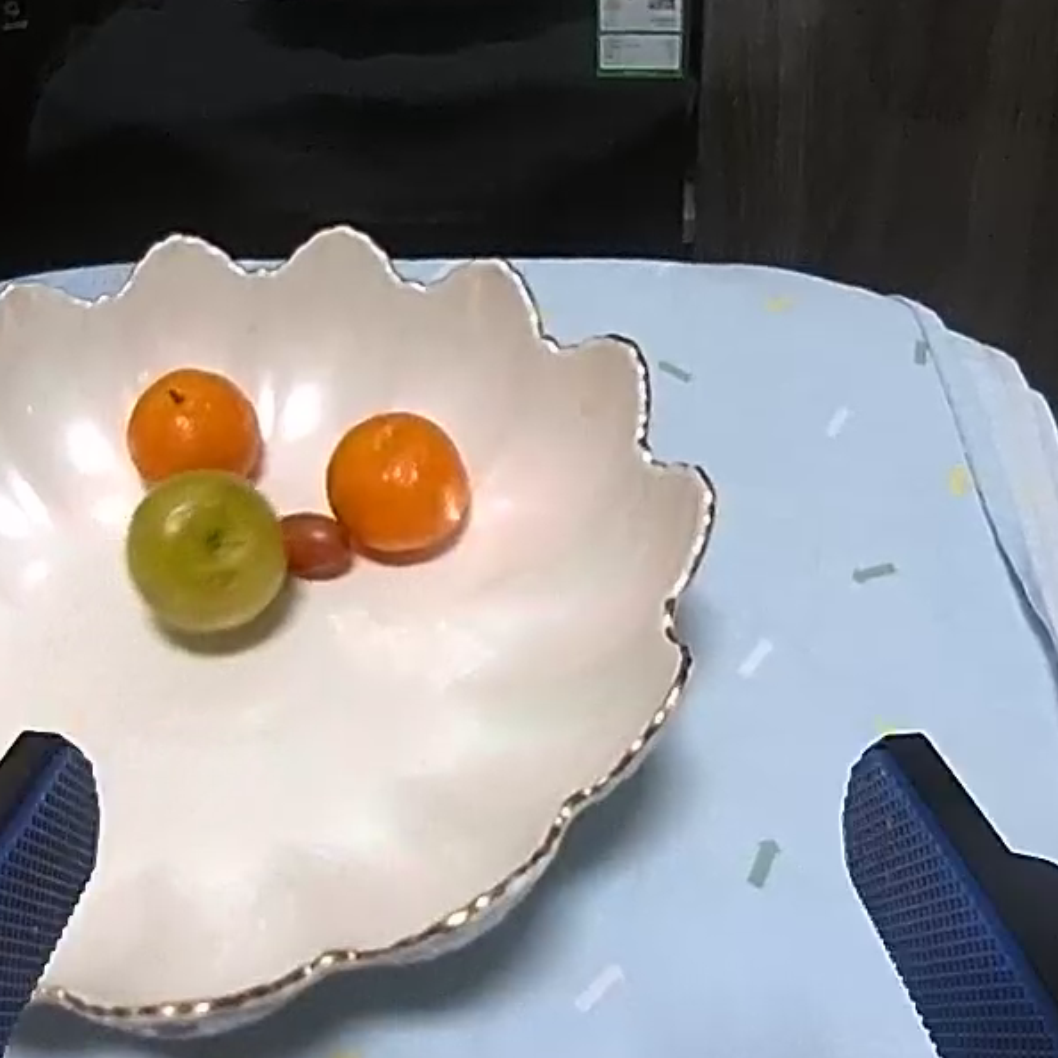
> With the green fruit located at [202, 538] as the fixed target, is the scalloped white bowl located at [349, 786] moved down or up in the image?
Up
> Is the width of the green fruit located at [202, 538] over 7cm?
No
